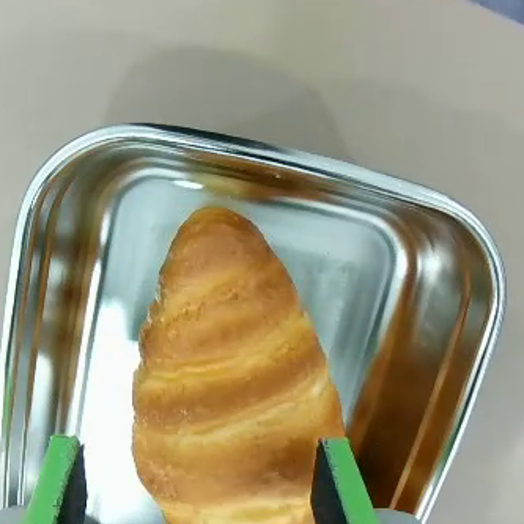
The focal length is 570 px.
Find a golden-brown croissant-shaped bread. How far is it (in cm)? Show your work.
Position in the image: (236, 400)
Opposite edges: (134, 389), (340, 417)
Apparent size = √((340 − 134)² + (417 − 389)²) = 208 px
Actual size ≈ 6.2 cm
Distance from the camera = focal length × actual size ÷ apparent size = 570 × 6.2 ÷ 208 = 17.0 cm
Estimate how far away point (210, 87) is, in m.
0.175
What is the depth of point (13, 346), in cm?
14.4
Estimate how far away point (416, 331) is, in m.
0.176
